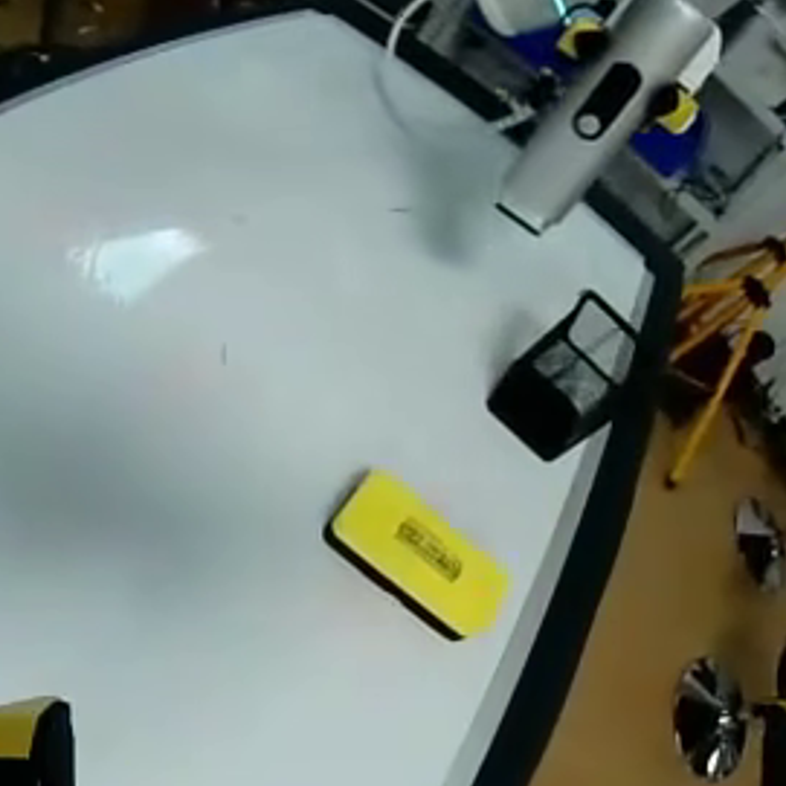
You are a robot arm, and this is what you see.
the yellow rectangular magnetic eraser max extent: 4.4 in
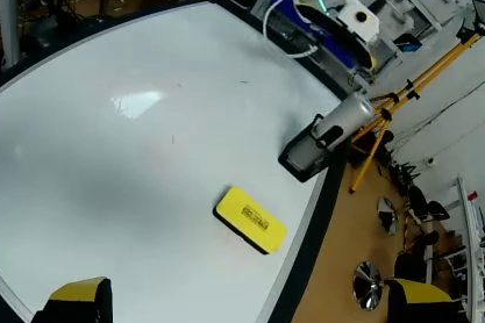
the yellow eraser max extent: 4.4 in
